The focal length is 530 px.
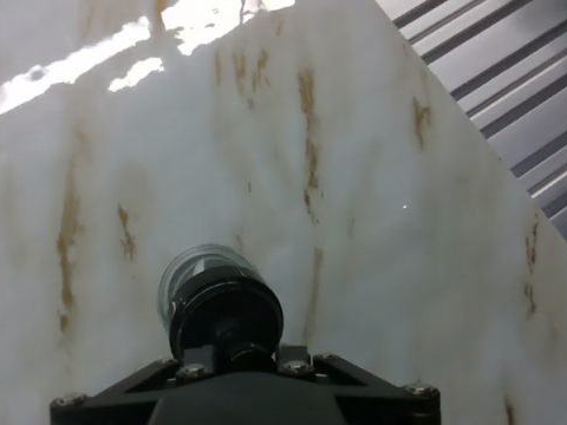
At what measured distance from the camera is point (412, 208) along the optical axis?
0.432 m

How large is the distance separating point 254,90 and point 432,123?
15.0 centimetres

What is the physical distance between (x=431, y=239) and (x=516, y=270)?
69mm

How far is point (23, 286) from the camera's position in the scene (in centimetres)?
39.4

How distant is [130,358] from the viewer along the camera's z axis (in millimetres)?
390

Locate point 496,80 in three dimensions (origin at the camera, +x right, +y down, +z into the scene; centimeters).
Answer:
(18.0, -11.2, 46.4)

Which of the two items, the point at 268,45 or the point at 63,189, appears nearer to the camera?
the point at 63,189

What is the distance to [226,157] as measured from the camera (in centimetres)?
42.8

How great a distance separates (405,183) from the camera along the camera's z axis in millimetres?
436

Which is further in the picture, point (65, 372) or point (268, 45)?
point (268, 45)

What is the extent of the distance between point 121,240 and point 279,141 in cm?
14.9

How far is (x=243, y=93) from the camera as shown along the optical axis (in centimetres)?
44.1

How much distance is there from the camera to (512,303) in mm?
422

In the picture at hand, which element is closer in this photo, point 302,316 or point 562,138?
point 302,316

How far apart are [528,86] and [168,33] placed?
1.011 feet

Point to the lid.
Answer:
(226, 309)

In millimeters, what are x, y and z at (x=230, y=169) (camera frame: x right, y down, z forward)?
(-42, -35, 427)

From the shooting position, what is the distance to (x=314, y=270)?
41.5 cm
